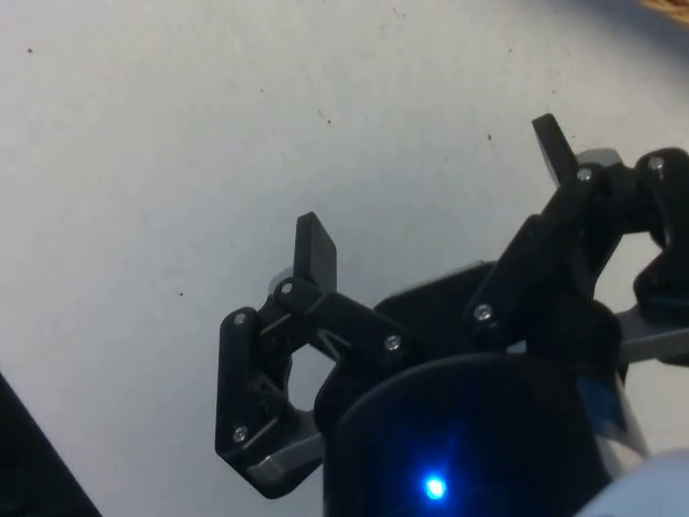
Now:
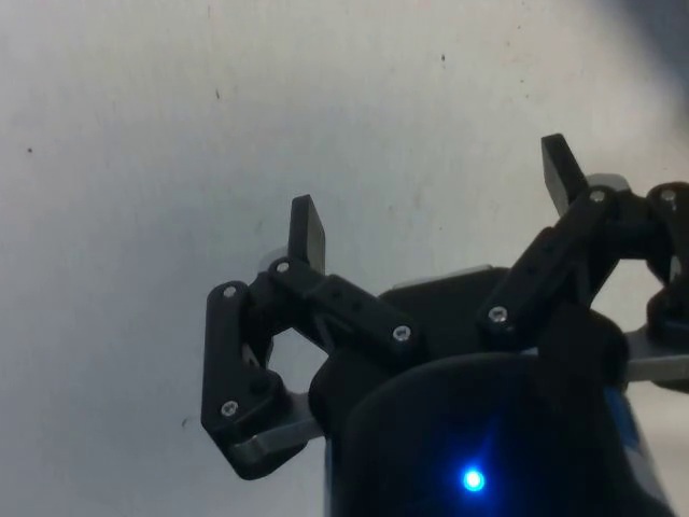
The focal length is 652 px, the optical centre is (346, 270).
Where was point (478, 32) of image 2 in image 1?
[515, 108]
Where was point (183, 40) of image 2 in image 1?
[270, 183]
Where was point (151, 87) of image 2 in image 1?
[255, 225]
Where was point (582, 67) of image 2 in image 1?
[631, 109]
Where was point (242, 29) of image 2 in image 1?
[312, 162]
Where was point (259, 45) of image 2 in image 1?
[329, 171]
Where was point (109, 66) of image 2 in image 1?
[221, 216]
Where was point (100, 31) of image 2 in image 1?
[209, 192]
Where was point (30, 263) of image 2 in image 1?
[199, 382]
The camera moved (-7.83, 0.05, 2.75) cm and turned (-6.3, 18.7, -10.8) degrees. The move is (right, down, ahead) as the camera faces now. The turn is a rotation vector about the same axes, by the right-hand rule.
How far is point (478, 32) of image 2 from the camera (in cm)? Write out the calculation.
In image 1: (515, 108)
Lens distortion: small
Without the rotation = (515, 108) rotated by (6.3, -18.7, 10.8) degrees = (335, 52)
Parallax in x = 335 - 478 = -143 px
Pixels from centre = 335 - 346 = -11 px
Depth = (focal length * move right - pixels from centre * move ahead) / parallax = (652 * (-7.83) - (-11) * 2.75) / (-143) = (-5105.16 - (-30.25)) / (-143) = -5074.91 / (-143) = 35.5 cm
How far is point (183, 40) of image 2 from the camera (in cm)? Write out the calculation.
In image 1: (270, 183)
Lens distortion: small
Without the rotation = (270, 183) rotated by (6.3, -18.7, 10.8) degrees = (62, 60)
Parallax in x = 62 - 183 = -121 px
Pixels from centre = 62 - 346 = -284 px
Depth = (focal length * move right - pixels from centre * move ahead) / parallax = (652 * (-7.83) - (-284) * 2.75) / (-121) = (-5105.16 - (-781)) / (-121) = -4324.16 / (-121) = 35.7 cm
